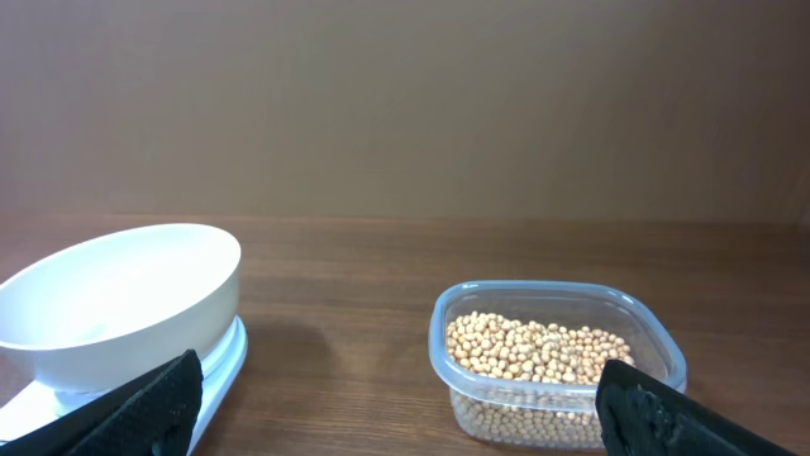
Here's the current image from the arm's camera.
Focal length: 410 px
Q1. To get to the scale near column 38, row 405, does the bowl near column 128, row 298 need to travel up or down in the frame?
A1. down

Q2. Which side should the gripper move toward to decrease its distance from the bowl near column 128, row 298?
A2. left

Q3. To avoid the scale near column 38, row 405, does the gripper go right or left?
A3. right

Q4. Is 3 inches forward too far, in the sense that the gripper's fingertips would go past the scale near column 38, row 405? Return a boolean.
A4. false

Q5. do the fingertips overshoot the bowl near column 128, row 298 when the gripper goes 6 inches forward? Return a boolean.
A5. false

